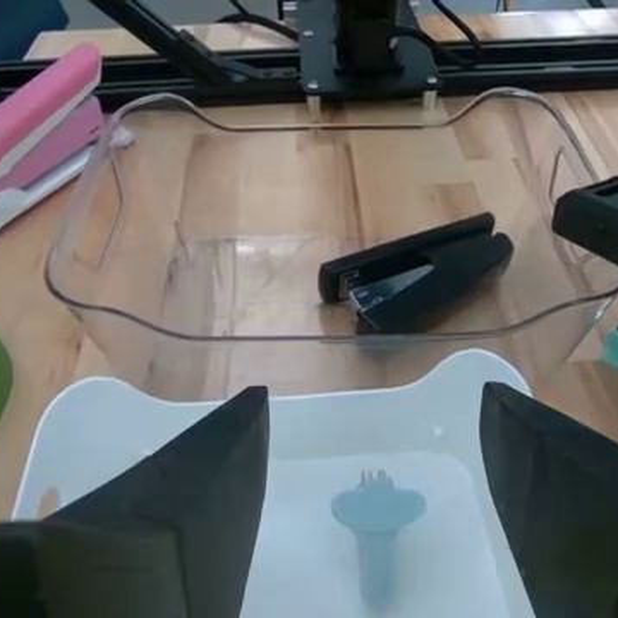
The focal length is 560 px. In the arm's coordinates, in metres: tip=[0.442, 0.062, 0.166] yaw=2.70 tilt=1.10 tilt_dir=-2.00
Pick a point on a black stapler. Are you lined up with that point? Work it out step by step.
Black stapler: at (405, 277)
Where the gripper would land, going straight down: below the image
Error right in the image ≈ 0.034 m
Error up in the image ≈ 0.182 m
Image right, in the arm's axes = (cos(yaw), sin(yaw)) = (cos(2.70), sin(2.70)) = (-0.904, 0.427)
Image up, in the arm's axes = (-sin(yaw), cos(yaw)) = (-0.427, -0.904)
Move = error right · image right + error up · image up = 0.034 · (-0.904, 0.427) + 0.182 · (-0.427, -0.904) = (-0.108, -0.150) m
New position = tip + move = (0.442, 0.062) + (-0.108, -0.150) = (0.334, -0.088) m
Length of the move = √((-0.108)² + (-0.150)²) = 0.185 m
Lined up (within 0.02 m)? 0.185 ≥ 0.02, so no
